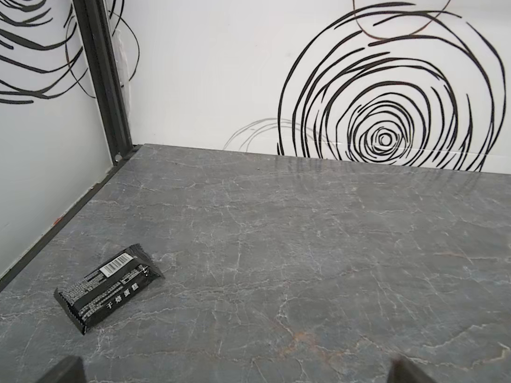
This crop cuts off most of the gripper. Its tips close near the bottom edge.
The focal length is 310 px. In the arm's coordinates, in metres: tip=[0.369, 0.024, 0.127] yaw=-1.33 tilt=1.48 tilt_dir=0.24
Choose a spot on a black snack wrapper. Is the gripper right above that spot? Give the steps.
Black snack wrapper: pixel (97, 294)
Spot straight below the gripper: below the image
Error right in the image ≈ -0.113 m
Error up in the image ≈ 0.127 m
Image right, in the arm's axes = (cos(yaw), sin(yaw)) = (cos(-1.33), sin(-1.33)) = (0.238, -0.971)
Image up, in the arm's axes = (-sin(yaw), cos(yaw)) = (0.971, 0.238)
Move = error right × image right + error up × image up = -0.113 × (0.238, -0.971) + 0.127 × (0.971, 0.238) = (0.096, 0.140) m
New position = tip + move = (0.369, 0.024) + (0.096, 0.140) = (0.465, 0.164) m
Length of the move = √(0.096² + 0.140²) = 0.170 m
Lined up (within 0.02 m)? 0.170 ≥ 0.02, so no
